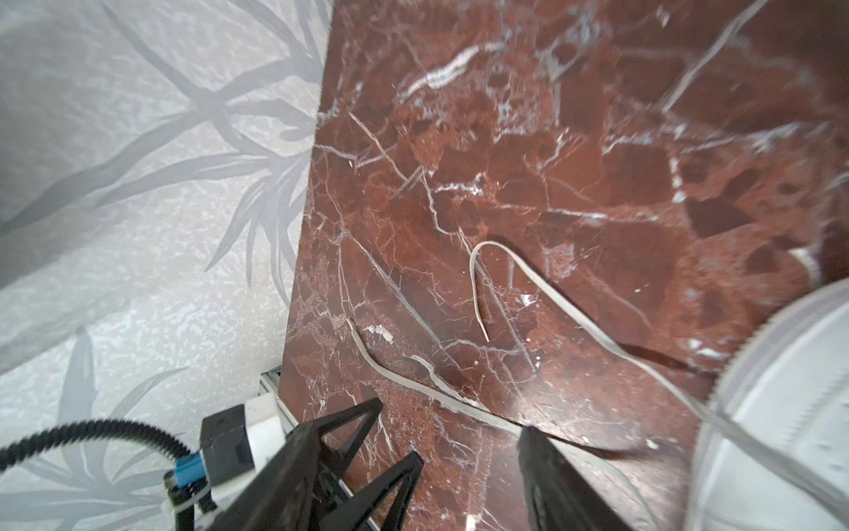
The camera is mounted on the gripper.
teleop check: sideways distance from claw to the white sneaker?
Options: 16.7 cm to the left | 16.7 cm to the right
16.7 cm to the right
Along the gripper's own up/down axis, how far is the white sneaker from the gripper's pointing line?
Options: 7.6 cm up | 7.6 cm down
7.6 cm down
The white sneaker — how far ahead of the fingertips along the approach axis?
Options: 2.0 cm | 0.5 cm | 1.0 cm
2.0 cm
